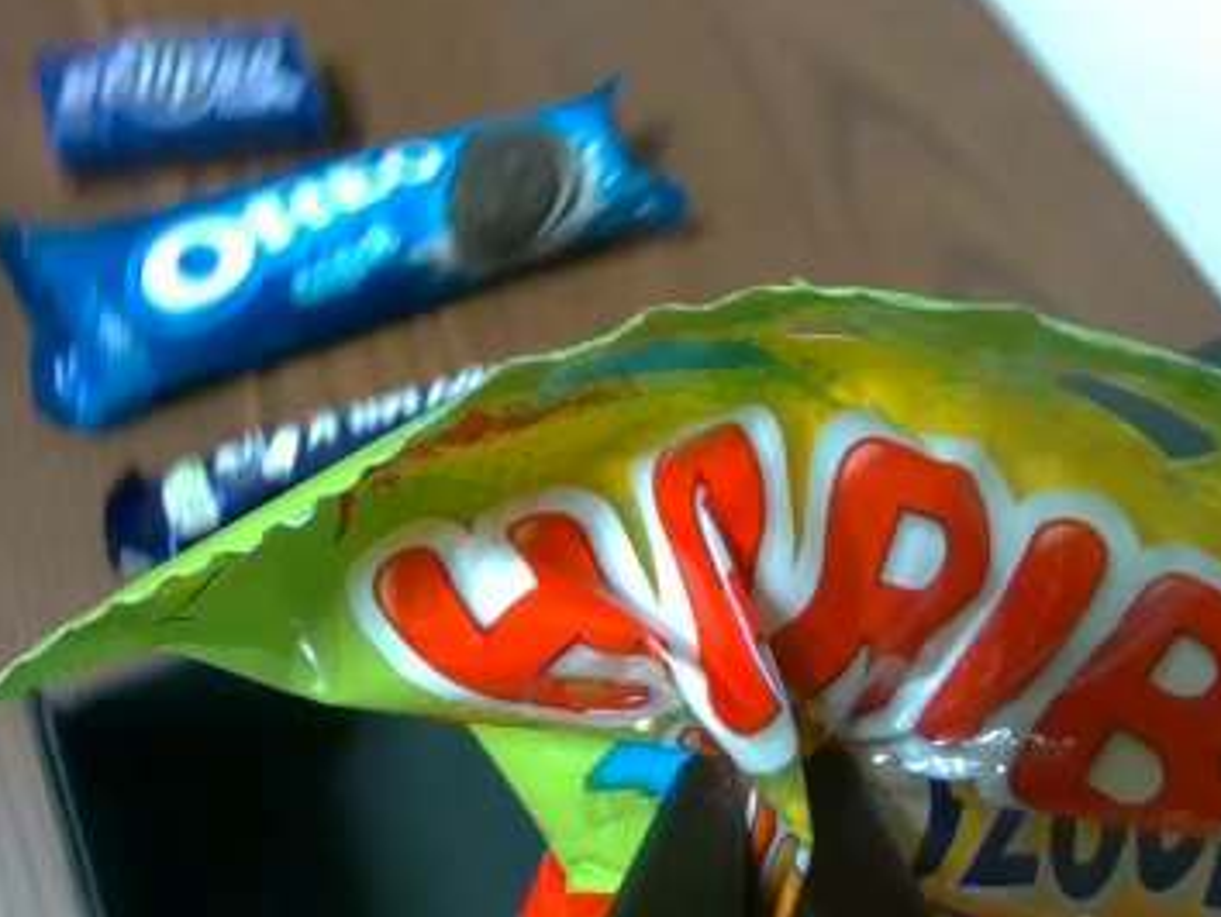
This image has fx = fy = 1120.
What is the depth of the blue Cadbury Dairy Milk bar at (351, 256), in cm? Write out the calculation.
True span ≈ 18.2 cm
Edges: (35, 326), (675, 185)
Apparent span = √((675 - 35)² + (326 - 185)²) = 655 px
Distance from the camera = focal length · true span / apparent span = 1120 · 18.2 / 655 = 31.1 cm
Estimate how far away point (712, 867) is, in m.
0.074
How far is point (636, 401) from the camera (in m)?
0.112
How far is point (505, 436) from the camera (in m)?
0.110
